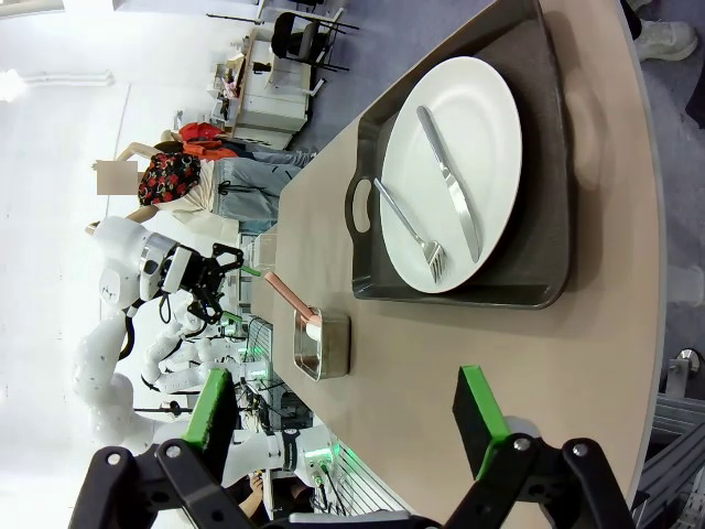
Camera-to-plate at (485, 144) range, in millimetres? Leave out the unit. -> 363
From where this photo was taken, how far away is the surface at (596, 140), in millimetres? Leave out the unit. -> 252
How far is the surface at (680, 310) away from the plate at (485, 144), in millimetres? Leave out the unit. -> 925
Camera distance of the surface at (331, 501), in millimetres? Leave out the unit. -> 1071
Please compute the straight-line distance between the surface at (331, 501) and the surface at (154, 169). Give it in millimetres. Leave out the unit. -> 1611
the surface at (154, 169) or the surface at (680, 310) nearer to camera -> surface at (680, 310)
